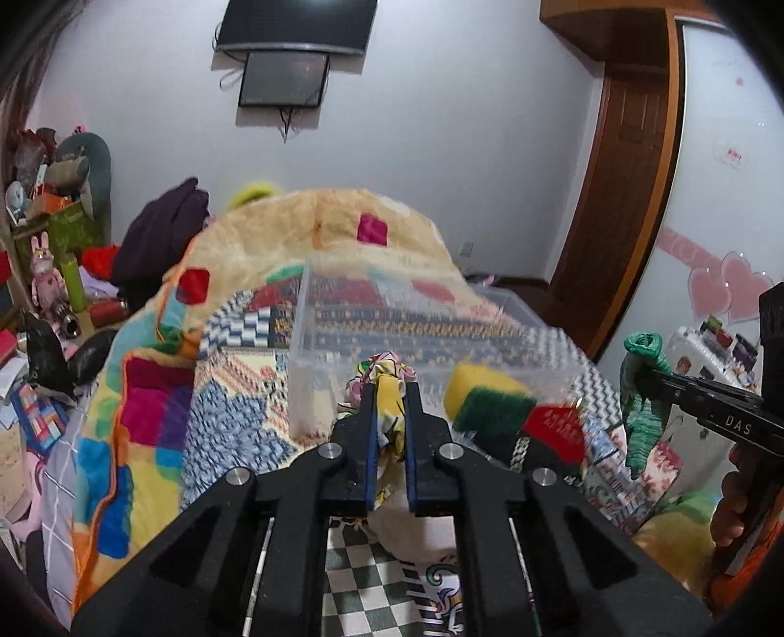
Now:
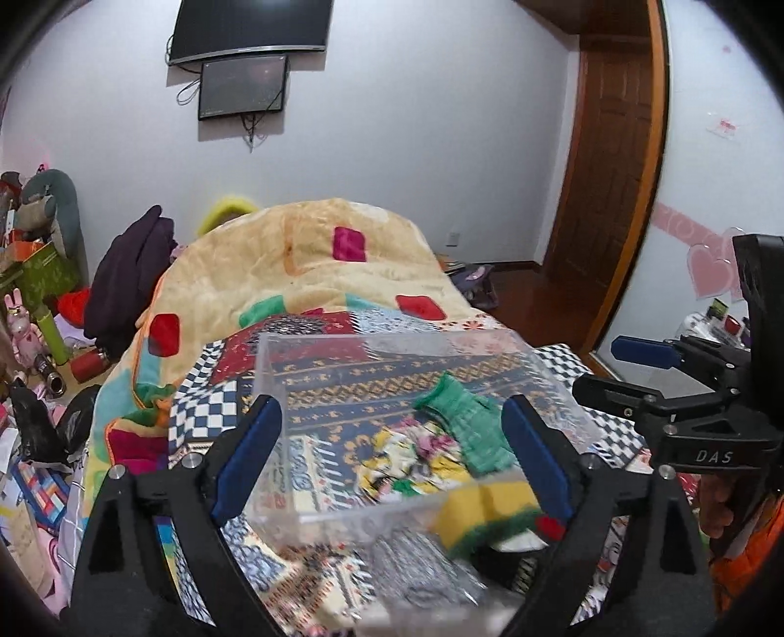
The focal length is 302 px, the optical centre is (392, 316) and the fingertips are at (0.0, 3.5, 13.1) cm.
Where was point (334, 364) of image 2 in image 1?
[358, 305]
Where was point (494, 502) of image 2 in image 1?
[494, 380]
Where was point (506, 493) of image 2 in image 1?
[503, 379]
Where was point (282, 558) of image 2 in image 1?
[296, 442]
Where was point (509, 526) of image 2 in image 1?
[504, 401]
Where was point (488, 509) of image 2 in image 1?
[490, 380]
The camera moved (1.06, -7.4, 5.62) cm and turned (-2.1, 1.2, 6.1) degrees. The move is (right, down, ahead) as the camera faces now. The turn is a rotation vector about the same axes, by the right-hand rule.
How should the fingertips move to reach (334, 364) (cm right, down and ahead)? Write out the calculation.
Match in image 1: (358, 305)
Lens distortion: small
Corrected for the turn = (358, 305) rotated by (2.1, -1.2, -6.1) degrees = (350, 298)
Disparity in y = 298 - 364 = -66 px
Pixels from centre = 298 - 316 = -18 px
Depth = (focal length * move down - pixels from centre * move ahead) / disparity = (302 * (-7.4) - (-18) * 5.62) / (-66) = (-2234.8 - (-101.16)) / (-66) = -2133.64 / (-66) = 32.3 cm
Right of the camera: about -6.3 cm
Down from the camera: about 5.3 cm
From the fingertips = (right, down, depth) - fingertips = (-6.3, 5.3, 32.3) - (0.0, 3.5, 13.1) = (-6.3, 1.8, 19.2) cm
Between the fingers? no
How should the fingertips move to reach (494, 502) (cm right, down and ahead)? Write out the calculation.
Match in image 1: (494, 380)
Lens distortion: too large to triangulate
Estimated depth: about 13.2 cm
Right of the camera: about 5.4 cm
Down from the camera: about 9.9 cm
From the fingertips = (right, down, depth) - fingertips = (5.4, 9.9, 13.2) - (0.0, 3.5, 13.1) = (5.4, 6.4, 0.1) cm
Between the fingers? no
